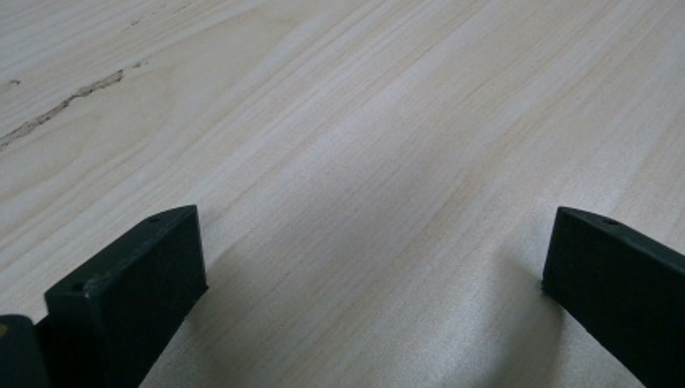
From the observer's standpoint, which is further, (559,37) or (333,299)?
(559,37)

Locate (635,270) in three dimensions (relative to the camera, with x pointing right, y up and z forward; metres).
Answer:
(0.051, -0.013, 0.061)

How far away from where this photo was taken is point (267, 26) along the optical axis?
145 millimetres

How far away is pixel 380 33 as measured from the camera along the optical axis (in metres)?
0.144

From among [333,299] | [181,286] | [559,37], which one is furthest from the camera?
[559,37]

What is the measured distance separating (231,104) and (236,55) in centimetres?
2.5

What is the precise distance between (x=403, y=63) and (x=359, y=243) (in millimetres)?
75

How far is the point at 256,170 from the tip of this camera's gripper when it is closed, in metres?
0.041

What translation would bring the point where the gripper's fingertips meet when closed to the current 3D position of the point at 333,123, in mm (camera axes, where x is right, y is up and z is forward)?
(-13, 32, 10)

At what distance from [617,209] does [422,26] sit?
0.323 ft

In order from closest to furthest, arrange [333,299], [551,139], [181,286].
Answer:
1. [181,286]
2. [333,299]
3. [551,139]

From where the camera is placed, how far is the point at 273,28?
0.476 feet

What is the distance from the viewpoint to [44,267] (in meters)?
0.100

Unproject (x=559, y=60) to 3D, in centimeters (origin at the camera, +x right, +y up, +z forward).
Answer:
(8.6, 5.3, 13.8)

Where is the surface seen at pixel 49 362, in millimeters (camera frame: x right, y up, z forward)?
(-45, -26, 54)

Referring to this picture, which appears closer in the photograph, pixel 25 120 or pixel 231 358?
pixel 231 358

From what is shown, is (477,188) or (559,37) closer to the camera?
(477,188)

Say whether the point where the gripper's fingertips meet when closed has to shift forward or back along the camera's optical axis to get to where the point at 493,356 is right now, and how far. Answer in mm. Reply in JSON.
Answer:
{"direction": "back", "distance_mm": 22}

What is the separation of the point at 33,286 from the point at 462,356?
12.0cm

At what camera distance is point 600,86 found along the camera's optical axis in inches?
5.19

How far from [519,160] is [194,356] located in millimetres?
115

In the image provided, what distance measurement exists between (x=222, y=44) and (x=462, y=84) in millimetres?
96

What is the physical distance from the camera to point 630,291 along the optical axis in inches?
2.45

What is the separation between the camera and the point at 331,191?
0.112 m

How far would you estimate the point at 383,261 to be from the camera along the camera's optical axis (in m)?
0.102

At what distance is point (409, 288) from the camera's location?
9.9 cm

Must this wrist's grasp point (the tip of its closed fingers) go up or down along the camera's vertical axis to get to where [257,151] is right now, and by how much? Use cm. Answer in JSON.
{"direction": "up", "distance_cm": 2.2}
